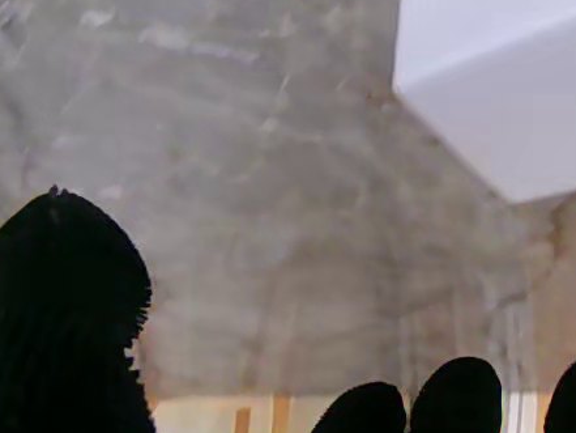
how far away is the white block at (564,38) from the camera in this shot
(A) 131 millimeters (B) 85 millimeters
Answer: A
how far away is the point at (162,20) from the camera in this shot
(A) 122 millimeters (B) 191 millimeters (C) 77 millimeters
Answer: B
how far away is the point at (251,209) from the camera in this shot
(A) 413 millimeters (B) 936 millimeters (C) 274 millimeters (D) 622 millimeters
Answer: C
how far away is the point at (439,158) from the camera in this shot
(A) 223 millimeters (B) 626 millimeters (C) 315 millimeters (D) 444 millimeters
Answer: A
